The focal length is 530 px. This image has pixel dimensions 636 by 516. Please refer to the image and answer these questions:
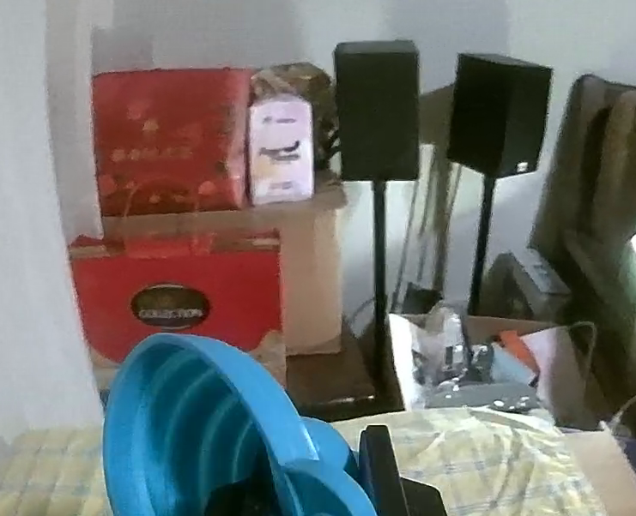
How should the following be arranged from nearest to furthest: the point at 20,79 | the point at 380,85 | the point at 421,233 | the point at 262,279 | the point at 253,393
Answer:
the point at 253,393, the point at 20,79, the point at 262,279, the point at 380,85, the point at 421,233

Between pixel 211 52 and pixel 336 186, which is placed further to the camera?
pixel 211 52

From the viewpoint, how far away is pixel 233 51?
1.083 metres

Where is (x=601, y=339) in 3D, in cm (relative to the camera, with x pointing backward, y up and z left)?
(-81.0, -13.1, -48.8)

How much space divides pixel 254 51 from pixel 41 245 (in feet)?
2.308

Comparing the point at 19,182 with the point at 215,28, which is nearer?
the point at 19,182

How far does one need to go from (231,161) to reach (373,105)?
245 millimetres

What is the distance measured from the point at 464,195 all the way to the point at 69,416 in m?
0.943

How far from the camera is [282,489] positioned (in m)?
0.078

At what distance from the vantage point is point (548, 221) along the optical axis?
1.172m

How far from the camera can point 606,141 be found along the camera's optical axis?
0.999m

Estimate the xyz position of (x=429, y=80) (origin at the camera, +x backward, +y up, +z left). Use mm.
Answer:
(-1096, 392, -241)

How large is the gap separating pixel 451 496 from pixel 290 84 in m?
0.734

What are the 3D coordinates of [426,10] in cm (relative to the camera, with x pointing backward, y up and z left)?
(-103.5, 53.6, -22.8)

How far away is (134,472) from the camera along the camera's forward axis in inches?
4.33

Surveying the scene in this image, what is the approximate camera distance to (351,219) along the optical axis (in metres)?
1.163

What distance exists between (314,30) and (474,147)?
0.421m

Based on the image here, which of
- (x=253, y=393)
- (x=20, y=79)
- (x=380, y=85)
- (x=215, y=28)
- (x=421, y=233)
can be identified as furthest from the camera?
(x=421, y=233)

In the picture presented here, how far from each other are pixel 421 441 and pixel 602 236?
2.558 ft

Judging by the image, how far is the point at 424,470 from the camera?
423 millimetres

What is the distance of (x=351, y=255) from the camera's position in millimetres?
1184

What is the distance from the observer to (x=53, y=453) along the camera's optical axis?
42.9 cm

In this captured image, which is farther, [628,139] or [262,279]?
[628,139]
